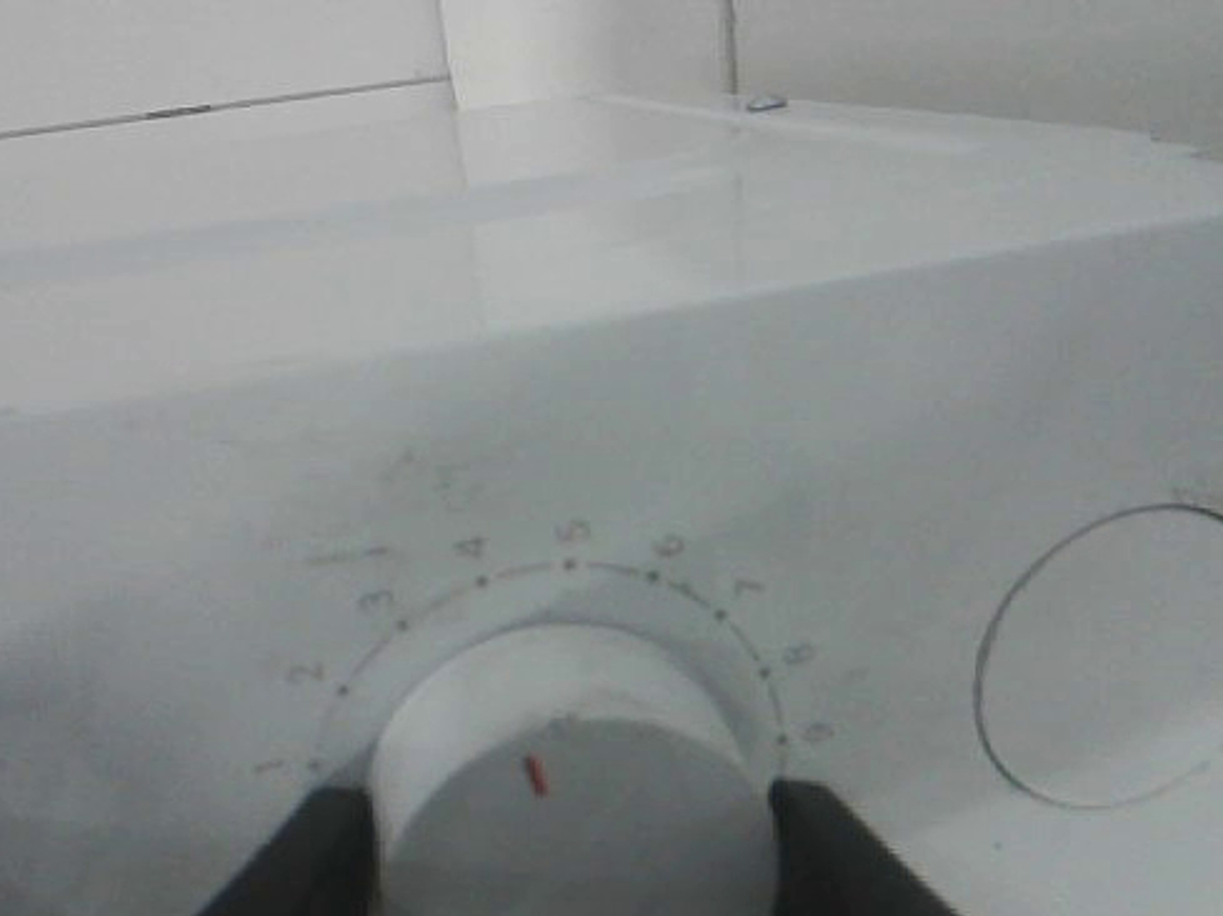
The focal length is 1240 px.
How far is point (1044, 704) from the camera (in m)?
0.133
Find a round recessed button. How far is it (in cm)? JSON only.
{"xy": [1129, 656], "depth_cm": 13.3}
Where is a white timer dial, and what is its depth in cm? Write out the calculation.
Location: (566, 839)
Edge pixels: (378, 850), (770, 824)
Size in the image = √((770 − 378)² + (850 − 824)²) = 393 px
Real size ≈ 3.4 cm
Depth = focal length × real size ÷ size in the image = 1240 × 3.4 ÷ 393 = 10.7 cm
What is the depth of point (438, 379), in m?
0.109
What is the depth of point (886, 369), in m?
0.116
